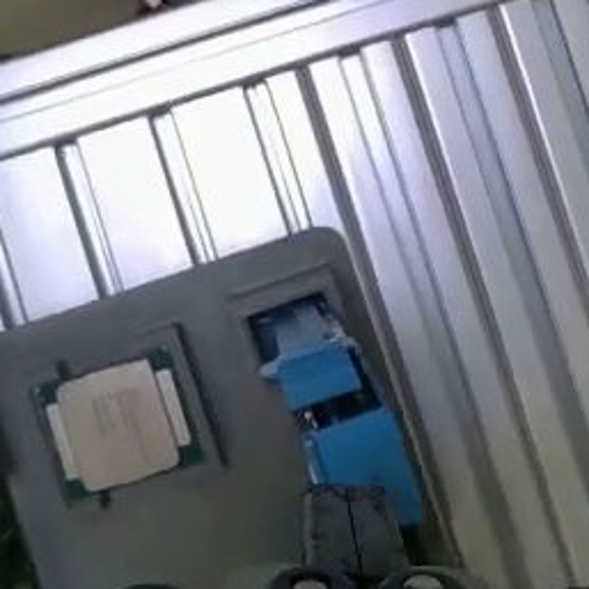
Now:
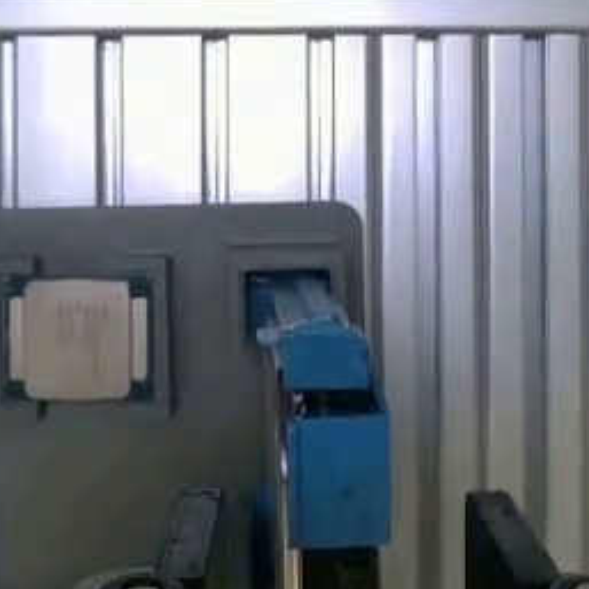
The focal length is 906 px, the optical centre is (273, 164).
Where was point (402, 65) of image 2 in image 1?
[335, 85]
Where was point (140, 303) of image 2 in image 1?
[165, 375]
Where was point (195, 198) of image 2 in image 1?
[187, 263]
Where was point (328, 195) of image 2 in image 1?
[306, 224]
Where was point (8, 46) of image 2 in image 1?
out of view
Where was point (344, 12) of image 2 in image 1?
[267, 55]
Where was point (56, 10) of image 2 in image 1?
[9, 134]
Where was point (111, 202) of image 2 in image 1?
[112, 291]
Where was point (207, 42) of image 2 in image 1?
[154, 120]
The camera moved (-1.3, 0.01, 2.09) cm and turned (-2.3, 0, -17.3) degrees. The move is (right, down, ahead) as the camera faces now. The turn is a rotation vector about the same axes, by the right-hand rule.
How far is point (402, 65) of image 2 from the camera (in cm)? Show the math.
In image 1: (335, 85)
Lens distortion: small
Without the rotation = (335, 85) rotated by (2.3, 0, 17.3) degrees = (361, 71)
Disparity in x = 361 − 402 = -41 px
Pixels from centre = 361 − 273 = 88 px
Depth = (focal length × move right − pixels from centre × move ahead) / disparity = (906 × (-1.3) − 88 × 2.09) / (-41) = (-1177.8 − 183.92) / (-41) = -1361.72 / (-41) = 33.2 cm
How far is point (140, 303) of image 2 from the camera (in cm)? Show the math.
In image 1: (165, 375)
Lens distortion: small
Without the rotation = (165, 375) rotated by (2.3, 0, 17.3) degrees = (114, 296)
Disparity in x = 114 − 140 = -26 px
Pixels from centre = 114 − 273 = -159 px
Depth = (focal length × move right − pixels from centre × move ahead) / disparity = (906 × (-1.3) − (-159) × 2.09) / (-26) = (-1177.8 − (-332.31)) / (-26) = -845.49 / (-26) = 32.5 cm
